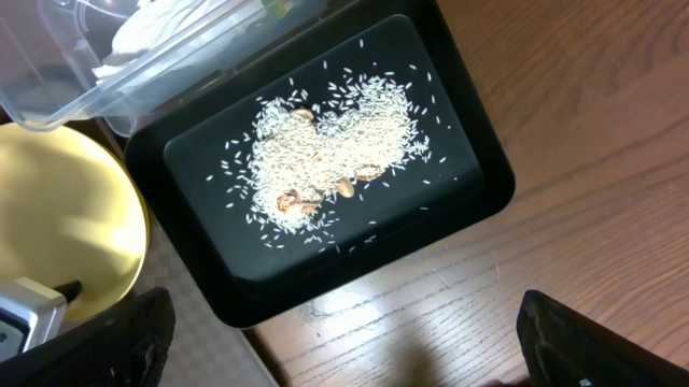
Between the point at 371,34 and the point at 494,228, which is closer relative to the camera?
the point at 371,34

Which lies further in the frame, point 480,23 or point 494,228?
point 494,228

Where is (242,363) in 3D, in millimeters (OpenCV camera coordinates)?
(-99, 173, 348)

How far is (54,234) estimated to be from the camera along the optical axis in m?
0.34

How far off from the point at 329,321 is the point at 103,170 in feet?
0.82

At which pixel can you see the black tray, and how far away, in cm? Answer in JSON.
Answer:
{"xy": [473, 204], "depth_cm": 30.1}

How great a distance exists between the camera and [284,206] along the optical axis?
316 millimetres

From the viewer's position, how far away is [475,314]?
0.33 metres

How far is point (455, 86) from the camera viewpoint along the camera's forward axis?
0.920 feet

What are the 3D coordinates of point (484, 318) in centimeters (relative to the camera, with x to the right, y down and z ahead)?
(13.6, 12.0, 32.9)

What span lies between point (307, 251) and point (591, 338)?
27.0cm

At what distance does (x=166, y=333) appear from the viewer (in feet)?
0.30

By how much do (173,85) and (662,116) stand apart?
409 mm

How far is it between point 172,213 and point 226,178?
2.17 inches

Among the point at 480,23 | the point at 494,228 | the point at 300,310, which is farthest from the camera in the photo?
the point at 300,310

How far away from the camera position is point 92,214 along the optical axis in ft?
1.07

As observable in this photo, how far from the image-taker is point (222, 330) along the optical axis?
0.34m

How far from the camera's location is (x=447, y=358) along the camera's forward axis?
339 mm
